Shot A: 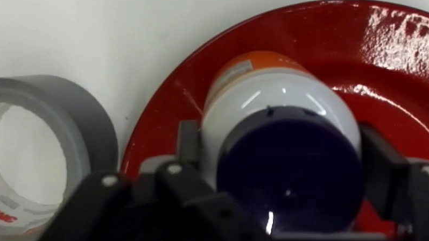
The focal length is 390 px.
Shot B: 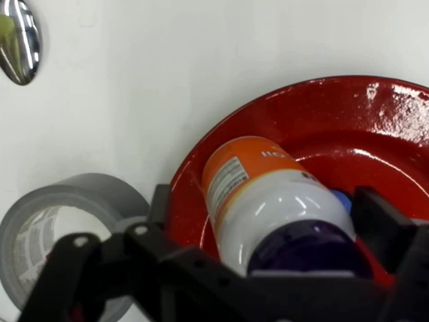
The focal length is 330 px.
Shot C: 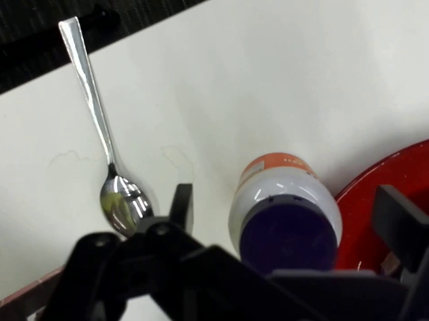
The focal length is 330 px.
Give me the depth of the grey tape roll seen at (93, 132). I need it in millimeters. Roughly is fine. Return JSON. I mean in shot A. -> {"estimate_mm": 243}
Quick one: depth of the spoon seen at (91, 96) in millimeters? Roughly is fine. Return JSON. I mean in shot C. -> {"estimate_mm": 277}
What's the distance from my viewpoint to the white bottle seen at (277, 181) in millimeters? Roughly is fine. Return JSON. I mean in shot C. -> {"estimate_mm": 183}
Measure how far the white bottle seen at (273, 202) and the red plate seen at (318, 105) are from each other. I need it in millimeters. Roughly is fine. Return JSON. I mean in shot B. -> {"estimate_mm": 100}
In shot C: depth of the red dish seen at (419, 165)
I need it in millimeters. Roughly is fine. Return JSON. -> {"estimate_mm": 230}
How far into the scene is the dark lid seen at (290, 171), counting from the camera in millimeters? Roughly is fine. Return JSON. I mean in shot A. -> {"estimate_mm": 141}
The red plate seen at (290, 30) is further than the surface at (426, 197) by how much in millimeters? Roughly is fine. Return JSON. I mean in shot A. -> {"estimate_mm": 124}
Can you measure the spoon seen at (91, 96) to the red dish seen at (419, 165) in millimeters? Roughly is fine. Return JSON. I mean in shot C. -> {"estimate_mm": 260}
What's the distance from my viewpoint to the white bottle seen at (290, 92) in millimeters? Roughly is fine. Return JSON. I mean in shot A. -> {"estimate_mm": 155}
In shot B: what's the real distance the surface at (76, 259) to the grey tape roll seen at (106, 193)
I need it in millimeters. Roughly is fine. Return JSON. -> {"estimate_mm": 140}
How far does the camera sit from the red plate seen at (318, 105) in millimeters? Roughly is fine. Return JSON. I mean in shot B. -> {"estimate_mm": 218}
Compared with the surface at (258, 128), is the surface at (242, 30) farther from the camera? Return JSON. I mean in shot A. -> {"estimate": true}
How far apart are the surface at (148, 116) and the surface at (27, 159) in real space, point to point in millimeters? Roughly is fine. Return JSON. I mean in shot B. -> {"estimate_mm": 109}
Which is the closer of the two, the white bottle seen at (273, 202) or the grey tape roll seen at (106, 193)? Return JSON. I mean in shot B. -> {"estimate": "white bottle"}
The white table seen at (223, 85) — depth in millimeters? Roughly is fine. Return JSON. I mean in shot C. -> {"estimate_mm": 260}
